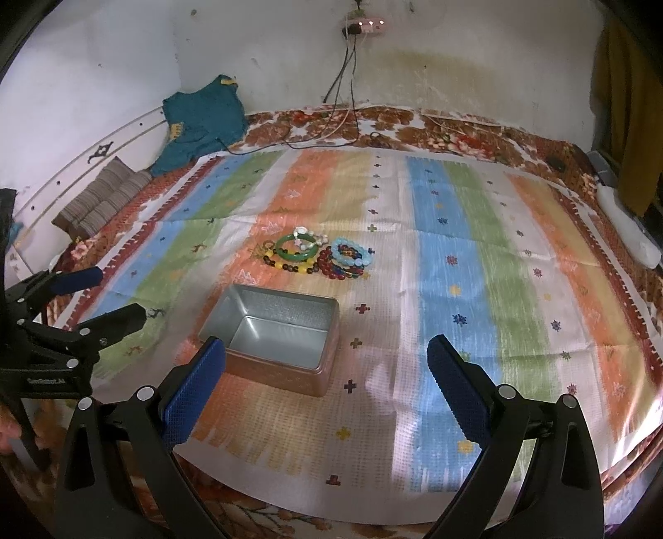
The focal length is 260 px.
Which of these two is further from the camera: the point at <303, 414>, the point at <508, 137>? The point at <508, 137> is farther.
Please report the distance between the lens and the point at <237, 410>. About 242 mm.
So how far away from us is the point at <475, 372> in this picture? Approximately 79 mm.
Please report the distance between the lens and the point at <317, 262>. The depth is 414 mm.
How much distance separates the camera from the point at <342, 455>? 201 mm, roughly.
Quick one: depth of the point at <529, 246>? That's 408 mm.
